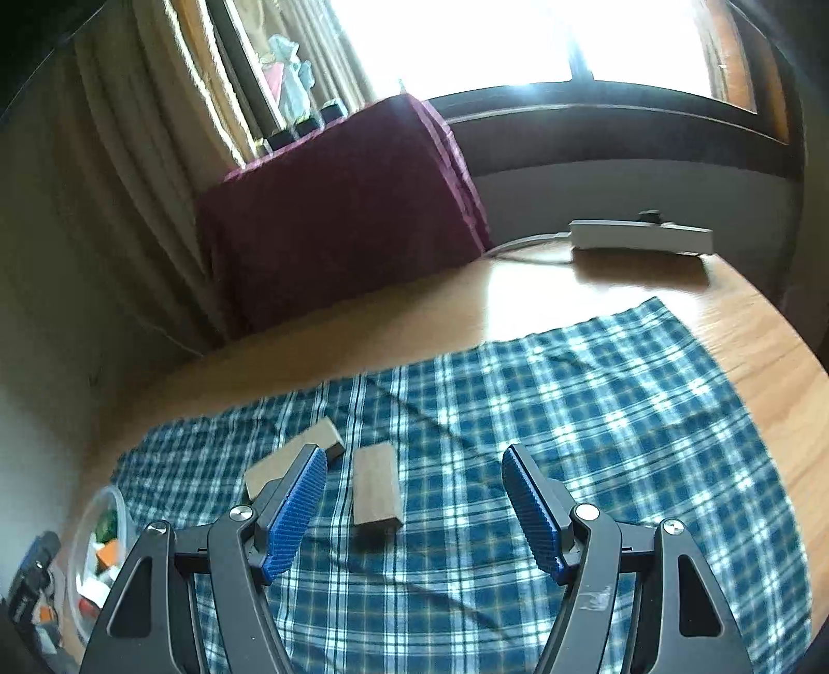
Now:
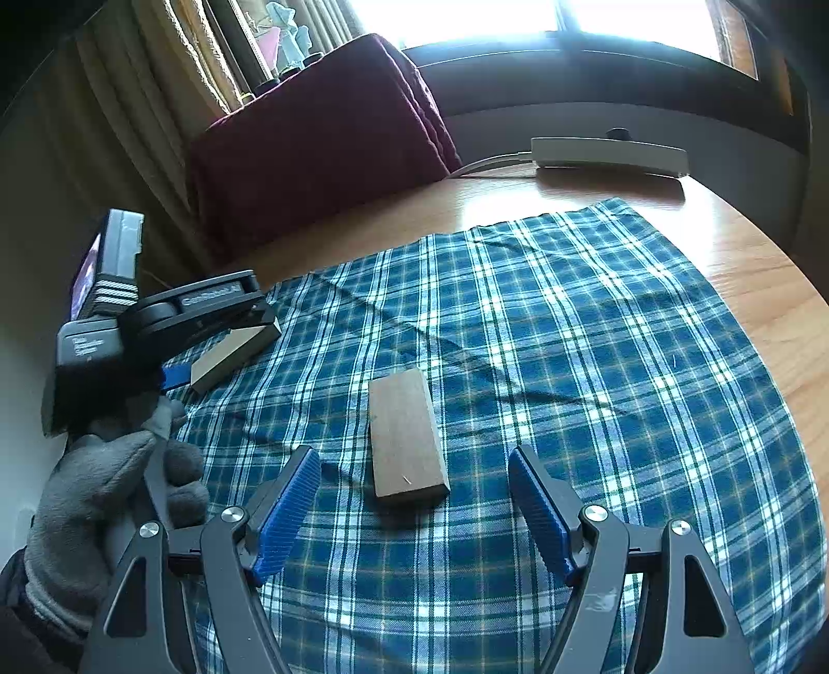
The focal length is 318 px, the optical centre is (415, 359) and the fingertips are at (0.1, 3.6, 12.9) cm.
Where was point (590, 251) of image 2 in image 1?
[640, 366]
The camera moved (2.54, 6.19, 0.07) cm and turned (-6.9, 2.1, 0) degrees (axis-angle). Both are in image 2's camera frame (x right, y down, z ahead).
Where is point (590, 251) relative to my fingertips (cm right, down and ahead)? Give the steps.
In image 1: (640, 366)
Lens distortion: too large to triangulate
Depth by eye ≈ 18.6 cm
Right of the camera ≈ 12.1 cm
Down from the camera ≈ -7.5 cm
From the fingertips = (right, down, depth) − fingertips = (12.1, -7.5, 18.6) − (0.1, 3.6, 12.9) = (12.0, -11.1, 5.7) cm
If I closed now, would that point be between the fingertips? no
